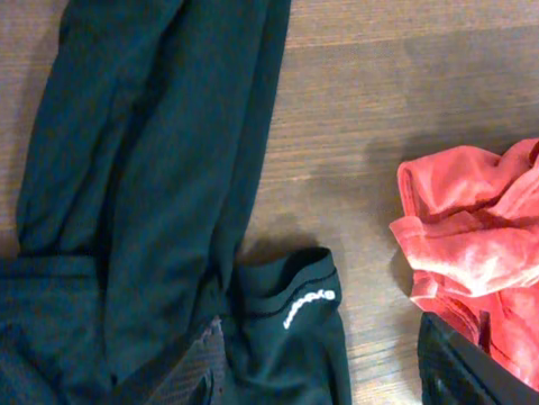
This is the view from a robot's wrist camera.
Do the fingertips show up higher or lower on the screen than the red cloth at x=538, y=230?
Lower.
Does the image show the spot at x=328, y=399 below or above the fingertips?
Below.
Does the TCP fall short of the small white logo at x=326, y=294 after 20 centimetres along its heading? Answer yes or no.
No.
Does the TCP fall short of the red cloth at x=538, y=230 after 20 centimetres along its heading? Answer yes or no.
No.
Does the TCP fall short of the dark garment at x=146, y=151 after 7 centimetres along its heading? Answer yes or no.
Yes.
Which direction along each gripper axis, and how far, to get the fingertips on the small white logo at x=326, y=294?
Right: 0.3 centimetres / down: 11.3 centimetres / forward: 15.0 centimetres.
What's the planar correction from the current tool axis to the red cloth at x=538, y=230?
Right: 14.6 centimetres / down: 5.2 centimetres.
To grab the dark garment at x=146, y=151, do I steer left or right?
Left.
